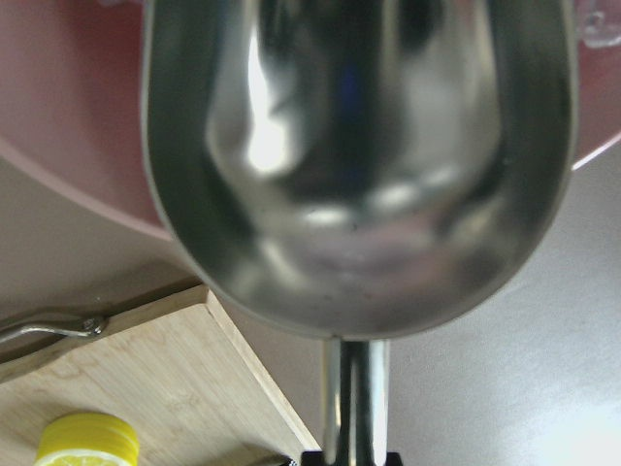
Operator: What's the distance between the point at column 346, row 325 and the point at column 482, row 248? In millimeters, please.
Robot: 47 mm
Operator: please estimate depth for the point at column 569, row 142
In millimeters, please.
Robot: 125 mm
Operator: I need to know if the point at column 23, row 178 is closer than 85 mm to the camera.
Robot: no
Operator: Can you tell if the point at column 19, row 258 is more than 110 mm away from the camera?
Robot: yes
